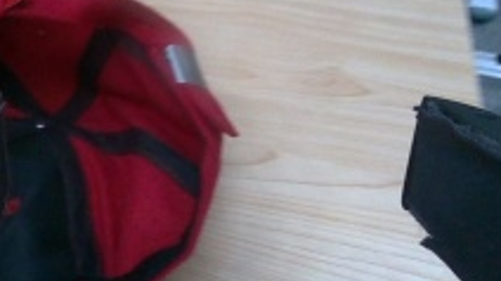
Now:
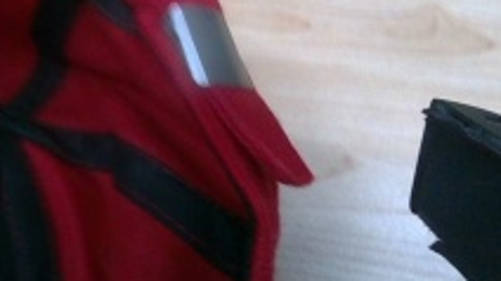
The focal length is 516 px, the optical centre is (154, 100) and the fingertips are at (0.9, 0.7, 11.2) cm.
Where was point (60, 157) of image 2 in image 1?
[90, 144]
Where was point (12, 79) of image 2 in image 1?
[59, 99]
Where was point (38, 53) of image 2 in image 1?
[78, 83]
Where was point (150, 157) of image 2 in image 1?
[151, 140]
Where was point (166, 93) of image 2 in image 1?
[163, 97]
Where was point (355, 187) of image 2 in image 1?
[275, 169]
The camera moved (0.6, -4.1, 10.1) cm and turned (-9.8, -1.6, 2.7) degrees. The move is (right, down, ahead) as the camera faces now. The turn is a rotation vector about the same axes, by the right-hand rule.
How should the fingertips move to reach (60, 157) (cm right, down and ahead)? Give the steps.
Same point in image 1: (90, 144)
Lens distortion: small
With the camera's turn undone = (90, 144) rotated by (9.8, 1.6, -2.7) degrees = (105, 58)
Disparity in y = 58 - 157 = -99 px
Pixels from centre = 58 - 100 = -42 px
Depth = (focal length * move down - pixels from centre * move ahead) / disparity = (516 * (-4.1) - (-42) * 10.1) / (-99) = (-2115.6 - (-424.2)) / (-99) = -1691.4 / (-99) = 17.1 cm
Right of the camera = (x - centre x) * depth / focal length = (60 - 154) * 17.1 / 516 = -3.1 cm
Down from the camera = (y - centre y) * depth / focal length = (157 - 100) * 17.1 / 516 = 1.9 cm
Offset = (right, down, depth) - fingertips = (-3.1, 1.9, 17.1) - (0.9, 0.7, 11.2) = (-4.0, 1.2, 5.9) cm
Between the fingers? no
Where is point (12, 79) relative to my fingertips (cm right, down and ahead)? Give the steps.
Same point in image 1: (59, 99)
Lens distortion: small
With the camera's turn undone = (59, 99) rotated by (9.8, 1.6, -2.7) degrees = (71, 14)
Disparity in y = 14 - 79 = -65 px
Pixels from centre = 14 - 100 = -86 px
Depth = (focal length * move down - pixels from centre * move ahead) / disparity = (516 * (-4.1) - (-86) * 10.1) / (-65) = (-2115.6 - (-868.6)) / (-65) = -1247 / (-65) = 19.2 cm
Right of the camera = (x - centre x) * depth / focal length = (12 - 154) * 19.2 / 516 = -5.3 cm
Down from the camera = (y - centre y) * depth / focal length = (79 - 100) * 19.2 / 516 = -0.8 cm
Offset = (right, down, depth) - fingertips = (-5.3, -0.8, 19.2) - (0.9, 0.7, 11.2) = (-6.2, -1.5, 8.0) cm
Between the fingers? no
